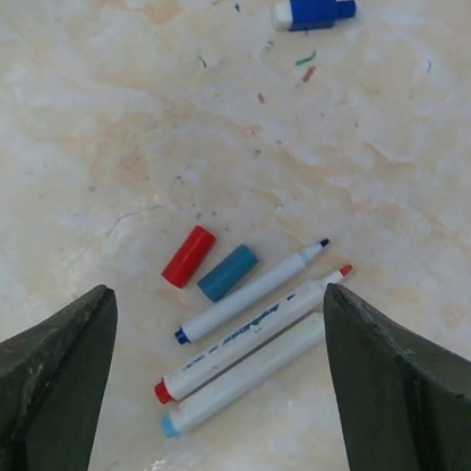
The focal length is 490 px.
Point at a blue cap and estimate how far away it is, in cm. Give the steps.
Pixel: (231, 270)
Endpoints: (204, 294), (251, 251)
Apparent size = sqrt((251 - 204)^2 + (294 - 251)^2) = 64 px
True size ≈ 3.1 cm
Distance from the camera = focal length * true size / apparent size = 490 * 3.1 / 64 = 23.7 cm
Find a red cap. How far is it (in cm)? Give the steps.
Pixel: (181, 268)
Endpoints: (171, 282), (207, 231)
Apparent size = sqrt((207 - 171)^2 + (282 - 231)^2) = 62 px
True size ≈ 3.0 cm
Distance from the camera = focal length * true size / apparent size = 490 * 3.0 / 62 = 23.7 cm
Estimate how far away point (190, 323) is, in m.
0.236
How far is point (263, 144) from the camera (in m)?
0.248
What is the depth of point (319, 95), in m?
0.250
